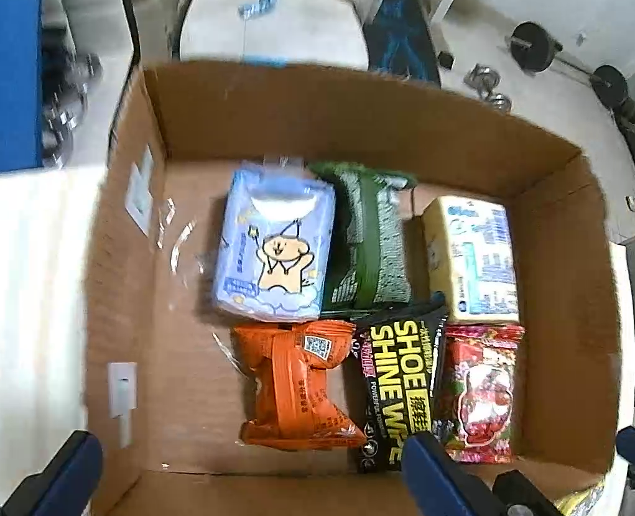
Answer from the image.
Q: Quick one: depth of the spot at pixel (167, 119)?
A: roughly 22.8 cm
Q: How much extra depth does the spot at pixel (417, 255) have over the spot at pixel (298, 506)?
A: roughly 11.4 cm
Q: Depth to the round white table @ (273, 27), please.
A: roughly 72.6 cm
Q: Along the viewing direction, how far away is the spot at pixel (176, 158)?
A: roughly 26.7 cm
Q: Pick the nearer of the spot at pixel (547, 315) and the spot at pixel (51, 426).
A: the spot at pixel (51, 426)
